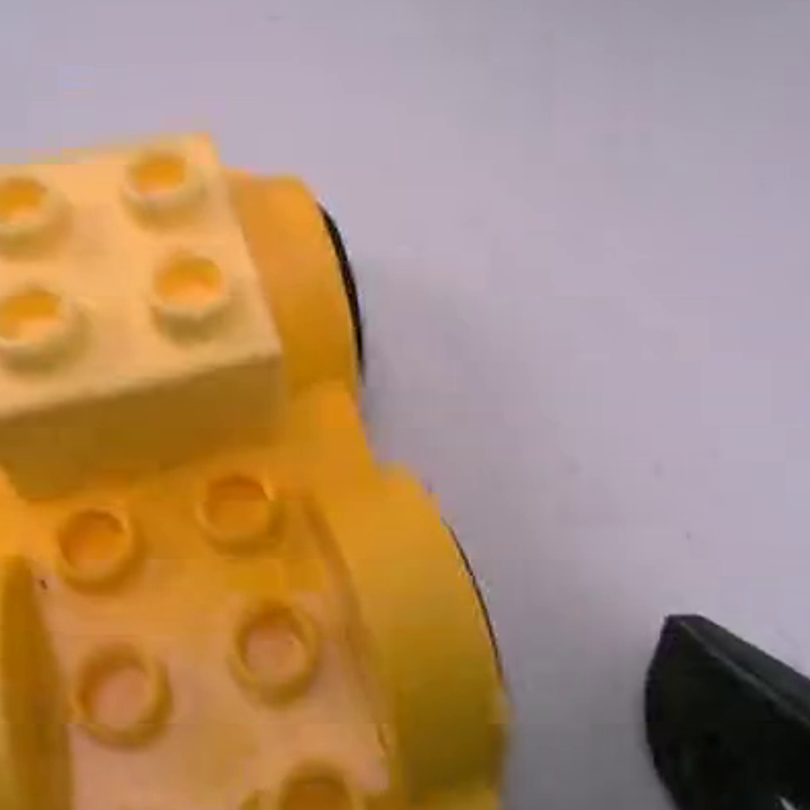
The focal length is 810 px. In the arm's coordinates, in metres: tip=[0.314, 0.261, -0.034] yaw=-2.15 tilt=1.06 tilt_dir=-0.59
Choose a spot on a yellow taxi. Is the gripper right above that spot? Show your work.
Yellow taxi: pixel (200, 588)
Where the gripper would land: (300, 666)
Offset right in the image ~ -0.010 m
Offset up in the image ~ 0.004 m
Image right, in the arm's axes = (cos(yaw), sin(yaw)) = (cos(-2.15), sin(-2.15)) = (-0.547, -0.837)
Image up, in the arm's axes = (-sin(yaw), cos(yaw)) = (0.837, -0.547)
Move = offset right * image right + offset up * image up = -0.010 * (-0.547, -0.837) + 0.004 * (0.837, -0.547) = (0.009, 0.006) m
Target = tip + move = (0.314, 0.261) + (0.009, 0.006) = (0.323, 0.267) m
Distance to move = sqrt(0.009**2 + 0.006**2) = 0.011 m
Lined up (within 0.02 m)? 0.011 < 0.02, so yes
